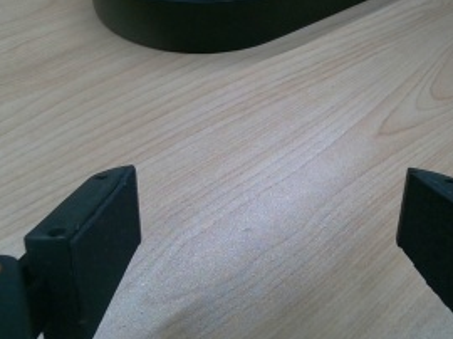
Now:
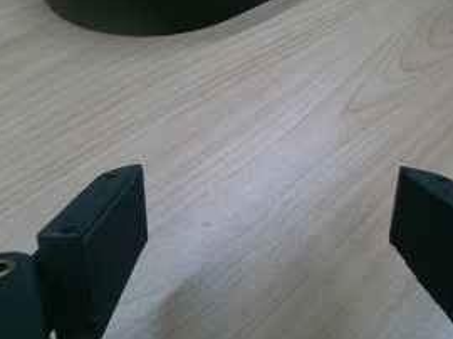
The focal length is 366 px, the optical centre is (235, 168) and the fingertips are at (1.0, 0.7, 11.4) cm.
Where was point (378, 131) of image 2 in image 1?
[410, 154]
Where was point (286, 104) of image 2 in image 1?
[323, 124]
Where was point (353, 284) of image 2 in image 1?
[386, 295]
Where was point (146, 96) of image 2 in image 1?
[192, 108]
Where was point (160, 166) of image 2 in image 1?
[204, 175]
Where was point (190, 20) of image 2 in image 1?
[233, 41]
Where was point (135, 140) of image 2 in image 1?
[182, 148]
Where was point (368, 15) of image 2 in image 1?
[400, 45]
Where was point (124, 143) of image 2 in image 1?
[172, 150]
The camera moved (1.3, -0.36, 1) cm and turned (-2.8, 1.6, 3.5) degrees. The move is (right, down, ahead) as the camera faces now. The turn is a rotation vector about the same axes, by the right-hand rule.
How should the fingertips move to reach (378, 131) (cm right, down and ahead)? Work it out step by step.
Same point in image 1: (410, 154)
Lens distortion: small
With the camera's turn undone = (410, 154) rotated by (2.8, -1.6, -3.5) degrees = (397, 126)
Parallax in x = 397 - 378 = 19 px
Pixels from centre = 397 - 235 = 162 px
Depth = (focal length × move right - pixels from centre × move ahead) / parallax = (366 × 1.3 - 162 × 1) / 19 = (475.8 - 162) / 19 = 313.8 / 19 = 16.5 cm
Right of the camera = (x - centre x) × depth / focal length = (378 - 235) × 16.5 / 366 = 6.4 cm
Down from the camera = (y - centre y) × depth / focal length = (131 - 168) × 16.5 / 366 = -1.7 cm
From the fingertips = (right, down, depth) - fingertips = (6.4, -1.7, 16.5) - (1.0, 0.7, 11.4) = (5.4, -2.4, 5.1) cm
Would closing now pinch that exact spot? no
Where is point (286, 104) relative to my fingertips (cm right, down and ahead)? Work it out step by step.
Same point in image 1: (323, 124)
Lens distortion: small, but the point shifts too little to triangulate reliably
Estimated depth ≈ 16.9 cm
Right of the camera = (x - centre x) × depth / focal length = (286 - 235) × 16.9 / 366 = 2.4 cm
Down from the camera = (y - centre y) × depth / focal length = (104 - 168) × 16.9 / 366 = -3.0 cm
From the fingertips = (right, down, depth) - fingertips = (2.4, -3.0, 16.9) - (1.0, 0.7, 11.4) = (1.4, -3.7, 5.5) cm
Would closing now pinch that exact spot? no
